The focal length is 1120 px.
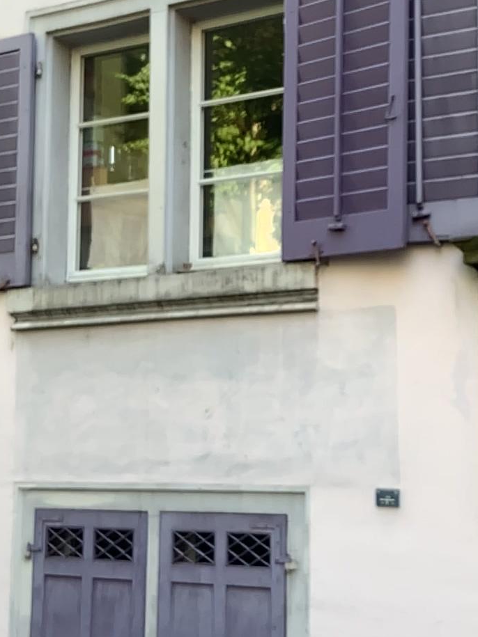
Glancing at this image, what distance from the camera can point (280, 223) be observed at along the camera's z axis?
4.99 metres

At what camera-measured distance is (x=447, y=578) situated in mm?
4500

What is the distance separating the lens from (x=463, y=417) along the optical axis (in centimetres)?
455

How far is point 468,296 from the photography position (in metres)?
4.58

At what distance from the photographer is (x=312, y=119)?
4.93 metres

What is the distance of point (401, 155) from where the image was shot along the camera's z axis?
475 cm

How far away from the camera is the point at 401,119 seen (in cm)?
477
